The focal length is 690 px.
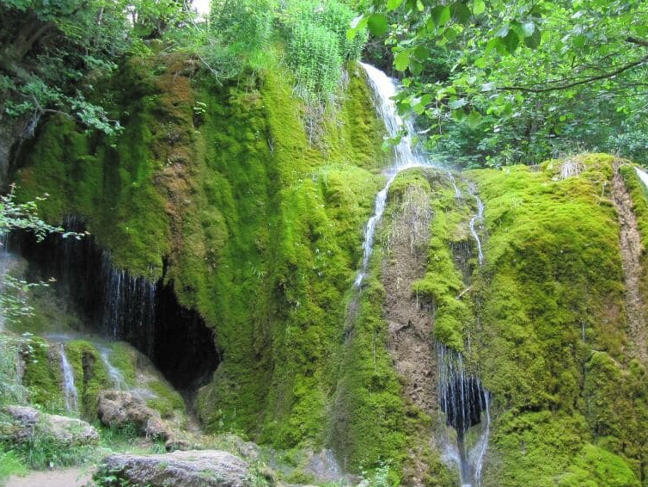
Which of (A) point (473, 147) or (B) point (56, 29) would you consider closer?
(B) point (56, 29)

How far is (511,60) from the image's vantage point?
5.78 meters

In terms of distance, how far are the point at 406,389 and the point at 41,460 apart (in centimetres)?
436

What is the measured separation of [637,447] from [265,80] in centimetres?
935

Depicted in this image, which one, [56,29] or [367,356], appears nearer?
[367,356]

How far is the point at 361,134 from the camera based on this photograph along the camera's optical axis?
14.2 metres

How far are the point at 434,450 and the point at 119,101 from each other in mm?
9268

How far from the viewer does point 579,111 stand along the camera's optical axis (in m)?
10.6

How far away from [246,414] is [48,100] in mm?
6787

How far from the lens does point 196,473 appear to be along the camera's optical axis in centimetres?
697

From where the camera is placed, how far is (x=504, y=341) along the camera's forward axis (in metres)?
9.07

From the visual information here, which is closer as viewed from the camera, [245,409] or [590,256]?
[590,256]

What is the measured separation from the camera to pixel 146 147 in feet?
43.5

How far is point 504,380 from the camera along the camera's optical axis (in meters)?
8.86

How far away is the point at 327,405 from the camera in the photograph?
31.8 feet

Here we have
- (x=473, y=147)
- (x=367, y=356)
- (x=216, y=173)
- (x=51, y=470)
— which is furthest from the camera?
(x=473, y=147)

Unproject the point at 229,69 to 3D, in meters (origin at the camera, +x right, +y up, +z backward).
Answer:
(-1.85, 3.44, -13.72)

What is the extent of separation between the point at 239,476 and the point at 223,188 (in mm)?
6909

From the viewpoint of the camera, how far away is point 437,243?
10.3m

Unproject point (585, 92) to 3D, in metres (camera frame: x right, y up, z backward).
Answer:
(2.22, 1.28, -5.59)

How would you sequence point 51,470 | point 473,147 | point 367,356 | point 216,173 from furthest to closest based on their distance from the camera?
point 473,147 → point 216,173 → point 367,356 → point 51,470

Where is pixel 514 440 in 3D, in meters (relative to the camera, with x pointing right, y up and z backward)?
(2.35, -2.43, -8.41)

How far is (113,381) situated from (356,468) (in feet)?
13.9
